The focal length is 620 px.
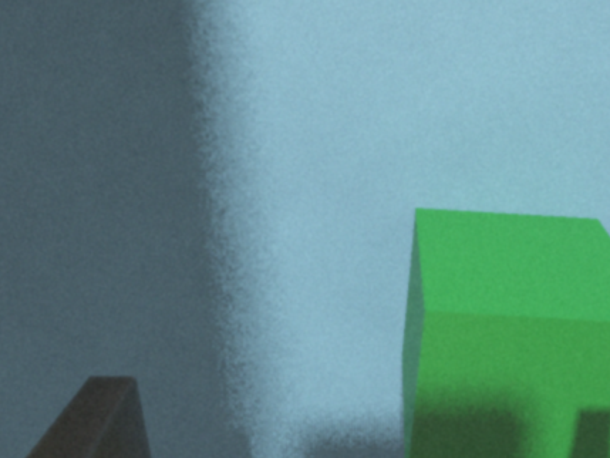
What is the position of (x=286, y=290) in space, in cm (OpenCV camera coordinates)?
(-0.5, 1.7, 17.7)

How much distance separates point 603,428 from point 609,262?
3.6cm

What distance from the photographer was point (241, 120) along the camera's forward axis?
156 mm

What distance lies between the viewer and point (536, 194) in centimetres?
15.5

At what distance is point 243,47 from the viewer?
0.487 feet

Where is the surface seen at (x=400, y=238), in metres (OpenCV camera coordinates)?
(0.026, 0.003, 0.165)

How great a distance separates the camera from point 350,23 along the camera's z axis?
143 mm

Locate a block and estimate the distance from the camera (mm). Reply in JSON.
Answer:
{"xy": [521, 353], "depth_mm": 120}

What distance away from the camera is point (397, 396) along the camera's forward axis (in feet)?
0.62

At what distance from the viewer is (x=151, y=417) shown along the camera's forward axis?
8.02 inches

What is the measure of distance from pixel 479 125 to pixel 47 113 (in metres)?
0.11

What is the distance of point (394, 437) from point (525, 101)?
0.370 feet

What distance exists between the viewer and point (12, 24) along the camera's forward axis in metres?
0.15

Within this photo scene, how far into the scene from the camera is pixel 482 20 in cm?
13.8
